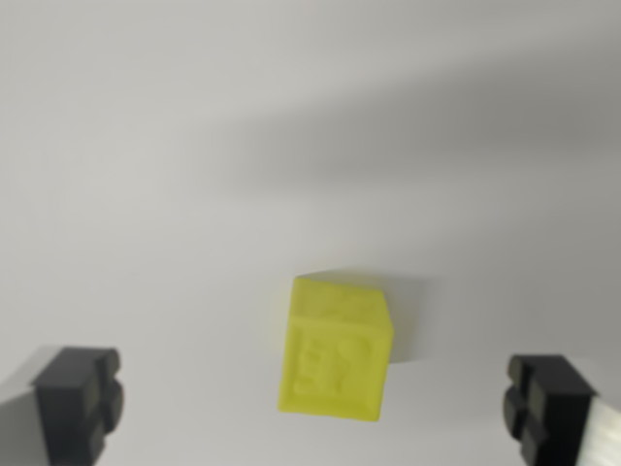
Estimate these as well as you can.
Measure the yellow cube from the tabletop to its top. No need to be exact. The yellow cube rises 54 mm from the tabletop.
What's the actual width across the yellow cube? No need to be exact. The yellow cube is approximately 53 mm in width.
